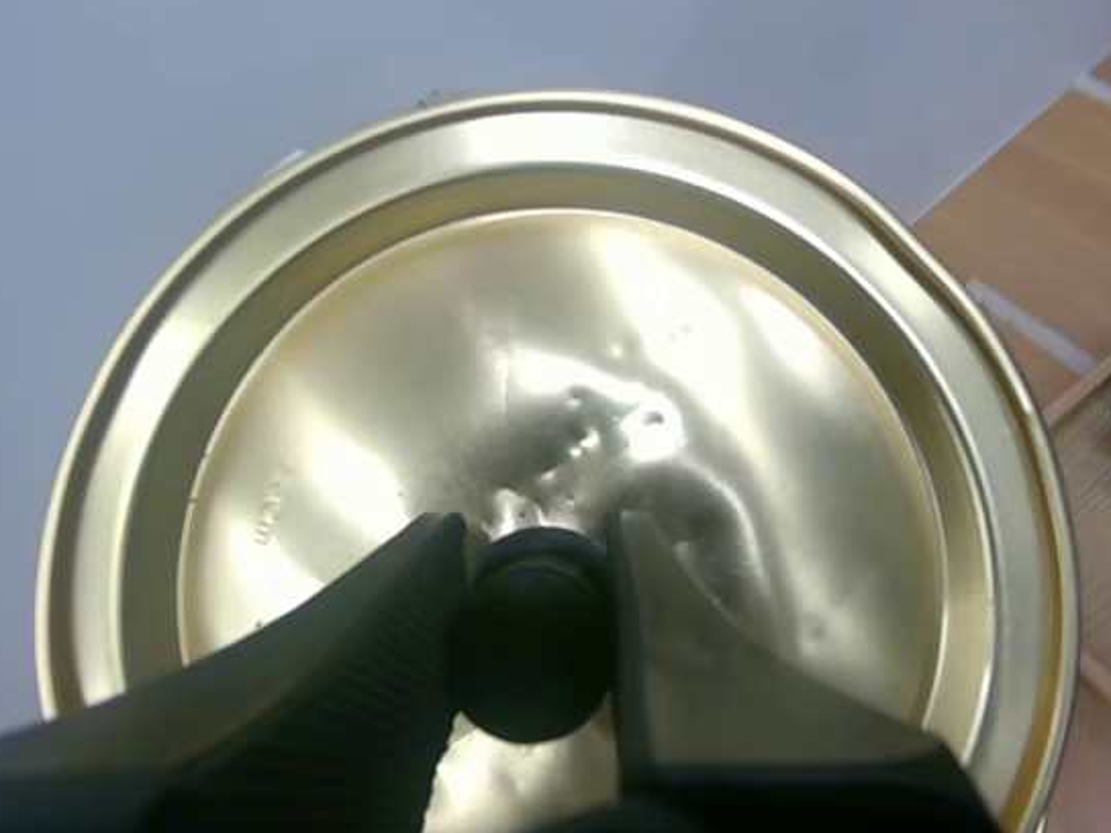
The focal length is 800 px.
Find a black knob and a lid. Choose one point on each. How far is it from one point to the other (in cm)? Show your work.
Black knob: at (532, 646), depth ≈ 11.2 cm
Lid: at (521, 309), depth ≈ 14.8 cm
Difference across the image ≈ 5.0 cm
Depth difference = 14.8 − 11.2 = 3.6 cm
Distance = √(difference across the image² + depth difference²) = √(5.0² + 3.6²) = 6.2 cm
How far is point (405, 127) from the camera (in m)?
0.142
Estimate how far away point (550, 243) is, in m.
0.148
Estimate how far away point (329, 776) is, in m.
0.075
